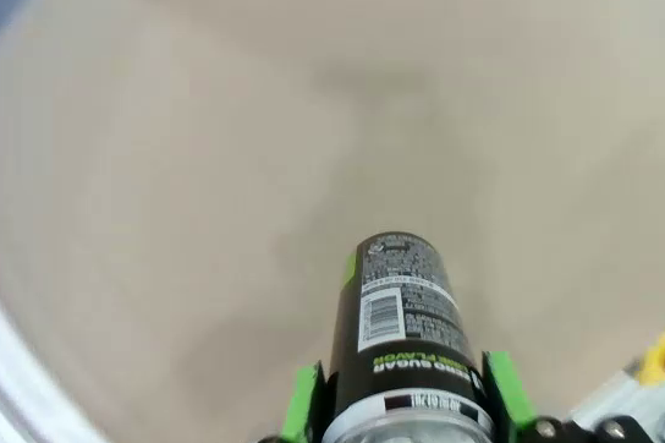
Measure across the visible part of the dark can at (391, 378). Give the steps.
Physical span ≈ 4.5 cm
Opposite edges: (331, 383), (475, 372)
Span in pixels = √((475 − 331)² + (383 − 372)²) = 144 px
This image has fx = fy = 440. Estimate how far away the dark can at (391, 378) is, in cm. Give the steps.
Depth = focal length × physical span ÷ span in pixels = 440 × 4.5 ÷ 144 = 13.8 cm
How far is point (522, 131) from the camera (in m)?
0.311
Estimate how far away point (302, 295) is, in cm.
32.0
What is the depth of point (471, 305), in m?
0.336
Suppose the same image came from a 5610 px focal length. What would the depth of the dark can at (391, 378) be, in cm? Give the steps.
Depth = focal length × physical span ÷ span in pixels = 5610 × 4.5 ÷ 144 = 175.3 cm
